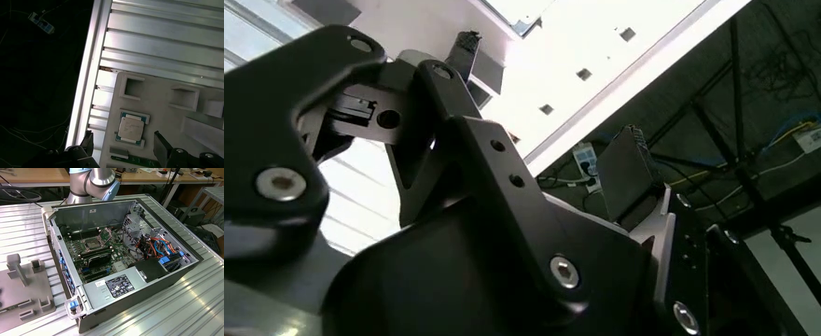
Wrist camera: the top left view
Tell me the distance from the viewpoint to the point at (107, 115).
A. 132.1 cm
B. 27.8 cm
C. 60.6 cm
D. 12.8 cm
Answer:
B. 27.8 cm
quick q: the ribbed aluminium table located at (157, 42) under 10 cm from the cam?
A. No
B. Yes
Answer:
A. No
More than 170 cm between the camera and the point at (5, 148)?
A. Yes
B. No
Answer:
B. No
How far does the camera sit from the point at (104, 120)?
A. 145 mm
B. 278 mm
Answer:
B. 278 mm
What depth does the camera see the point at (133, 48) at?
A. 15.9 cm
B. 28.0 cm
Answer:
B. 28.0 cm
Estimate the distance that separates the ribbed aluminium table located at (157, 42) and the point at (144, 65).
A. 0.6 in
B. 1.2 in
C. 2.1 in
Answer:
C. 2.1 in
